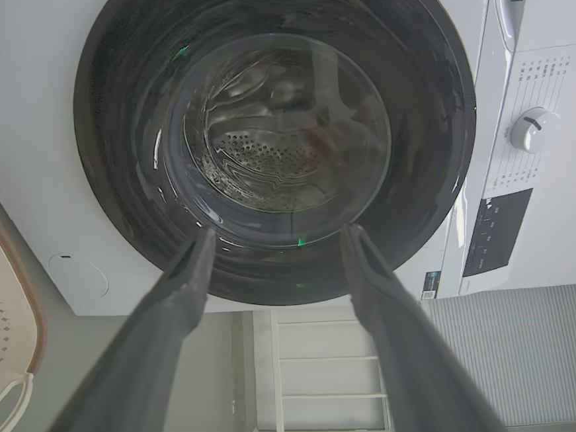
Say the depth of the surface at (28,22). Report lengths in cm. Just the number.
36.8
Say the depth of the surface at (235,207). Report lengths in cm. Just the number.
55.3
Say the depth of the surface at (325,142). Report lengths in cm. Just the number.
47.9
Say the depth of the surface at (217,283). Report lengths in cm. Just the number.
52.2
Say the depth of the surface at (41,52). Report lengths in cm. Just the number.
38.4
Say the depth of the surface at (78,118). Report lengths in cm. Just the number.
39.5
